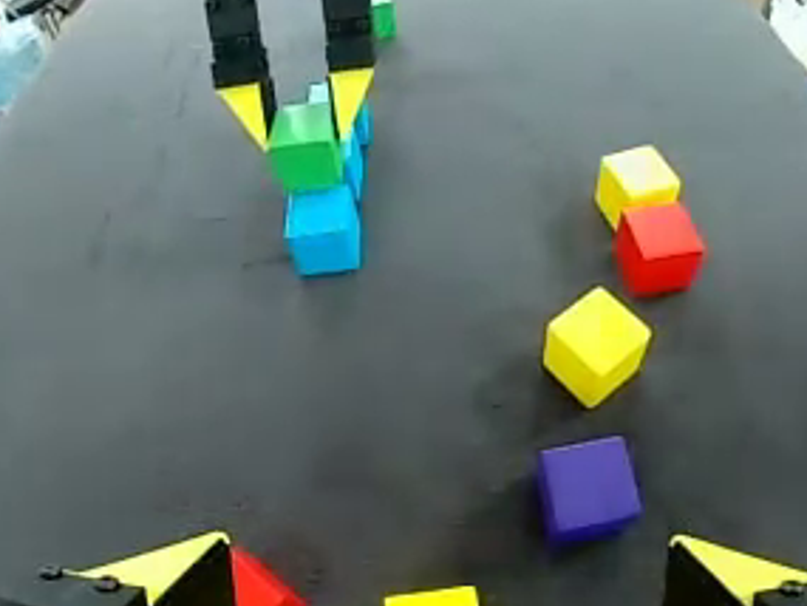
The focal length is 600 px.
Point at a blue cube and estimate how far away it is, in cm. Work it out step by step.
Location: (321, 216)
Endpoints: (314, 189), (330, 273)
Size in pixels = sqrt((330 - 314)**2 + (273 - 189)**2) = 86 px
Actual size ~ 4.0 cm
Depth = focal length * actual size / size in pixels = 600 * 4.0 / 86 = 27.9 cm
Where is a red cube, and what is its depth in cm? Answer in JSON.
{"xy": [661, 244], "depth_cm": 24.7}
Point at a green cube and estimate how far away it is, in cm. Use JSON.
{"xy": [301, 143], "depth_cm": 24.8}
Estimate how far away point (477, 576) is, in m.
0.209
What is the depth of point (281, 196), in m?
0.320
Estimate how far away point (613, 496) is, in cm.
19.2
